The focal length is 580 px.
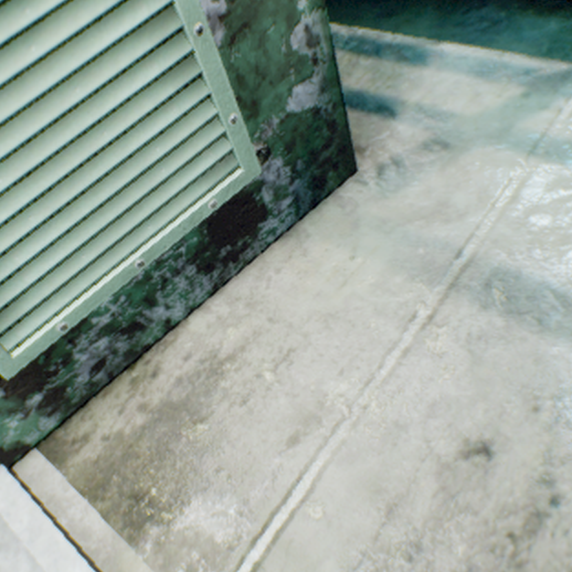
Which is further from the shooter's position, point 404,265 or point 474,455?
point 404,265

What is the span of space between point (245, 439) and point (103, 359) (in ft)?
1.06

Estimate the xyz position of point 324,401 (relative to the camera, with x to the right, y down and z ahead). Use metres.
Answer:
(0.06, 0.20, 1.07)

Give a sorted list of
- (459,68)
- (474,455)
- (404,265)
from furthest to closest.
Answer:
(459,68) → (404,265) → (474,455)

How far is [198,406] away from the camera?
112 cm

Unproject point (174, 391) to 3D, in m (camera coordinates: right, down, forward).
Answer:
(-0.23, 0.21, 1.15)

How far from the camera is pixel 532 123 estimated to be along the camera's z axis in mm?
1333

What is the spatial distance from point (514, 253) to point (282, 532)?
0.66 metres

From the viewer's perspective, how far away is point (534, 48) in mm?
2955

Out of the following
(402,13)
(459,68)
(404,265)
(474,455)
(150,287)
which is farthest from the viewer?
(402,13)

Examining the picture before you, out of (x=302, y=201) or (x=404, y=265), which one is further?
(x=302, y=201)

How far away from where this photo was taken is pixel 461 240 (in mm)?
1200

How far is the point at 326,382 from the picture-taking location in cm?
109

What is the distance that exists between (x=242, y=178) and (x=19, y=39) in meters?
0.46

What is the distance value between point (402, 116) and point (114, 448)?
101 centimetres

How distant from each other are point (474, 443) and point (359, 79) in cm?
100

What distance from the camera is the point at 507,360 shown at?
104cm

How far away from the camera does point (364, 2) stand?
3547mm

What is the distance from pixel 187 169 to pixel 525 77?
0.89 metres

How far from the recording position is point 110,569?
979 millimetres

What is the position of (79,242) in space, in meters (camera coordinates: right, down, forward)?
(-0.34, -0.07, 0.92)

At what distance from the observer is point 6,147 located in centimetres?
76

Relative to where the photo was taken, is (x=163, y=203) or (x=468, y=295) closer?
(x=163, y=203)
